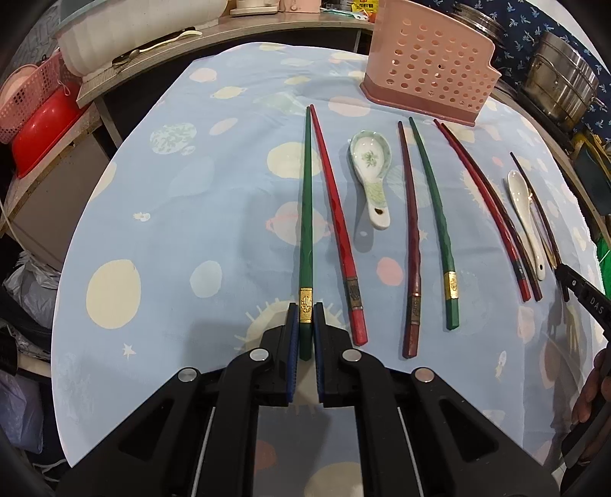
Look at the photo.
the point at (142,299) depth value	0.125 metres.
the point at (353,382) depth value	0.065 metres.
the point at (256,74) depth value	0.259 metres.
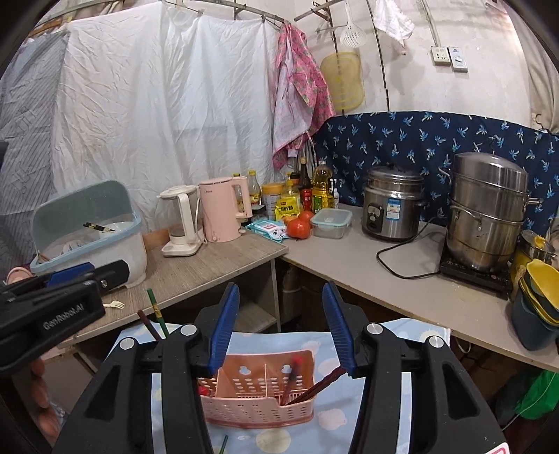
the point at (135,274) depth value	0.525 metres.
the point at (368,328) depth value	0.074 metres.
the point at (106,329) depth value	0.371 metres.
